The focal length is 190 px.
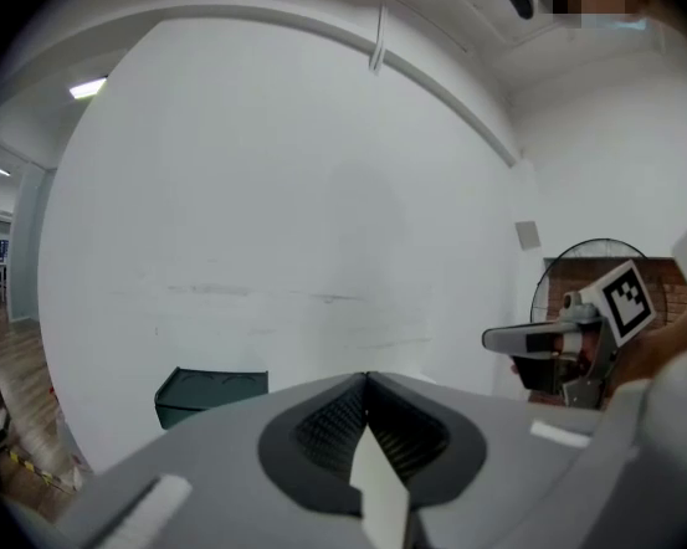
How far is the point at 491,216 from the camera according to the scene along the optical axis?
0.85 meters

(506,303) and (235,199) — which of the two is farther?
(506,303)

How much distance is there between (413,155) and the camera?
0.63m

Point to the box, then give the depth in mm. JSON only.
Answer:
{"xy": [211, 395], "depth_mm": 303}

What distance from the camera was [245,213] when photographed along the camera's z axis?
0.42 meters

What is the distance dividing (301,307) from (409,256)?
0.39 m

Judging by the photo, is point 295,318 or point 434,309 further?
point 434,309

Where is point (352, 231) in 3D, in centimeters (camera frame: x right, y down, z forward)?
(2.4, -12.3, 53.1)

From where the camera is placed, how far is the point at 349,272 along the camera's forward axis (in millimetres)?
528

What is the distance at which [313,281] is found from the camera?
1.608 feet

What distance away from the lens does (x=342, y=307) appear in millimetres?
518

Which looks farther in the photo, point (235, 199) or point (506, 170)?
point (506, 170)

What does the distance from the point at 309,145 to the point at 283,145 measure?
0.07 m

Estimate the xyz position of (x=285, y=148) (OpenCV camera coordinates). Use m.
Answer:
(-0.161, -0.342, 0.452)

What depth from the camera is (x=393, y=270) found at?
584 mm

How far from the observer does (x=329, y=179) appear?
0.50 metres

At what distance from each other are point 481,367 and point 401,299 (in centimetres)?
74.4

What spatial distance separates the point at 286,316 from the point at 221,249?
225 mm
